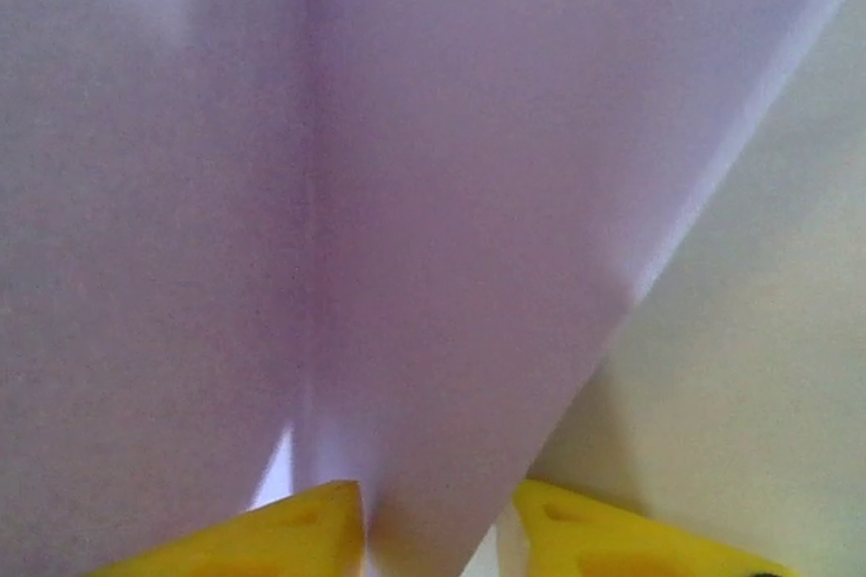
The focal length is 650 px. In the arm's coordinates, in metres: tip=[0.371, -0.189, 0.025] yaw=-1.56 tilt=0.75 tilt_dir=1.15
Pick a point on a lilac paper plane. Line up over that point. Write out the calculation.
Lilac paper plane: at (453, 190)
Spot straight below the gripper: (431, 513)
Error right in the picture ≈ 0.009 m
Error up in the picture ≈ 0.047 m
Picture right, in the arm's axes = (cos(yaw), sin(yaw)) = (cos(-1.56), sin(-1.56)) = (0.011, -1.000)
Picture up, in the arm's axes = (-sin(yaw), cos(yaw)) = (1.000, 0.011)
Move = error right · picture right + error up · picture up = 0.009 · (0.011, -1.000) + 0.047 · (1.000, 0.011) = (0.047, -0.008) m
Target = tip + move = (0.371, -0.189) + (0.047, -0.008) = (0.418, -0.197) m
Distance to move = √(0.047² + (-0.008)²) = 0.048 m
Lined up already (within 0.02 m)? 0.048 ≥ 0.02, so no
